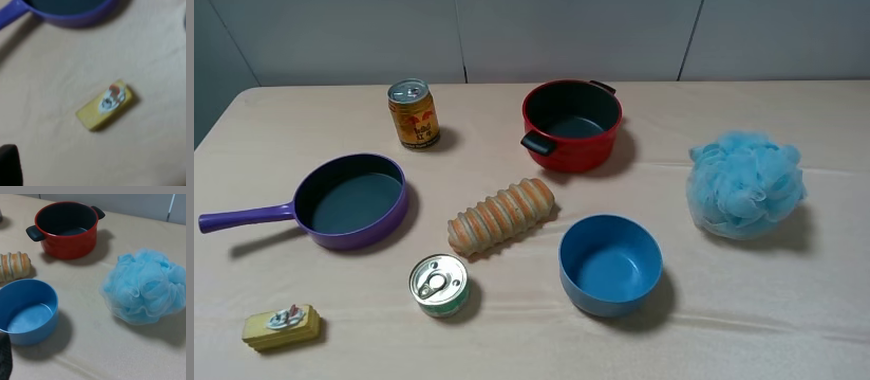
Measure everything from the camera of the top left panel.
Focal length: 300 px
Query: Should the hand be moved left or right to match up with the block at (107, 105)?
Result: Left.
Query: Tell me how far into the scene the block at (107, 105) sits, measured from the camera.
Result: 32.2 cm.
